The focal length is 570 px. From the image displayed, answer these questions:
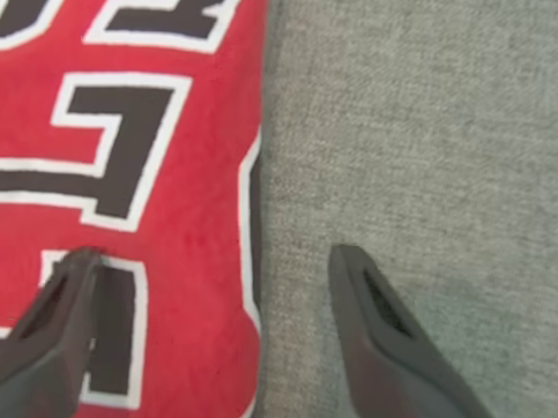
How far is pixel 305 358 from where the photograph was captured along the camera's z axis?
118 millimetres

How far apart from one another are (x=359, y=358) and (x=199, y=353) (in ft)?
0.091

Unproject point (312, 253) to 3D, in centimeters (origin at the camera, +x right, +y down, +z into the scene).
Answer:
(0.7, 0.9, 12.0)

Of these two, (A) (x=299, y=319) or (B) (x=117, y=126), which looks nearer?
(B) (x=117, y=126)

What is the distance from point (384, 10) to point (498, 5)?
22 millimetres

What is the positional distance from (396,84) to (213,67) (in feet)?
0.142

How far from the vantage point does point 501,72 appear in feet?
0.396

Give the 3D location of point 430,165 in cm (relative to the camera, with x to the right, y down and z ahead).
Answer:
(3.0, -0.9, 12.0)

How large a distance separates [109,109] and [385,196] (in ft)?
0.190

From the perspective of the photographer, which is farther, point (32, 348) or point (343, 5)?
point (343, 5)

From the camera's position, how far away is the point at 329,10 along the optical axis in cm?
12.5

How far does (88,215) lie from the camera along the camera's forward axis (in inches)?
3.79

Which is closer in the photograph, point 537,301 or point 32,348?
point 32,348

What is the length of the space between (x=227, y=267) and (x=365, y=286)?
2.3 cm

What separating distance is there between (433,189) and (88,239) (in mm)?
68

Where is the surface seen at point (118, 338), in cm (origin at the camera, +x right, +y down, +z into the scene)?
(-2.7, 2.2, 9.5)

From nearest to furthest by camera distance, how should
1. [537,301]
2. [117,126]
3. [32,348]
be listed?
[32,348] → [117,126] → [537,301]

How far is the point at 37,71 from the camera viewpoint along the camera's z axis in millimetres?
96

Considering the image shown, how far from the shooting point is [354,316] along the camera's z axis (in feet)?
0.301

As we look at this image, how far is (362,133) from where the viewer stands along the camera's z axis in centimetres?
12.1

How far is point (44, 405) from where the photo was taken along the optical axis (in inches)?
2.87

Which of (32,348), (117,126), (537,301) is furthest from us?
(537,301)

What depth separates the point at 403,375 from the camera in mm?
79
